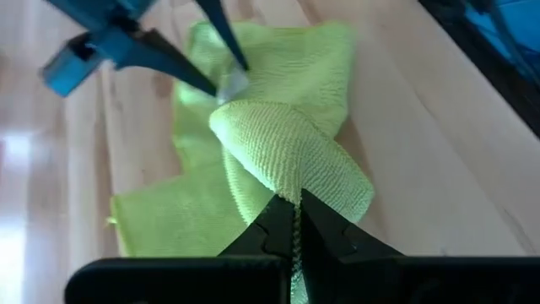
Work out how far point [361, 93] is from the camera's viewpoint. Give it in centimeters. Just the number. 22.0
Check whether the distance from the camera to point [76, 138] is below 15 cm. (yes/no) No.
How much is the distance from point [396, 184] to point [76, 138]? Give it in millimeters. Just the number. 290
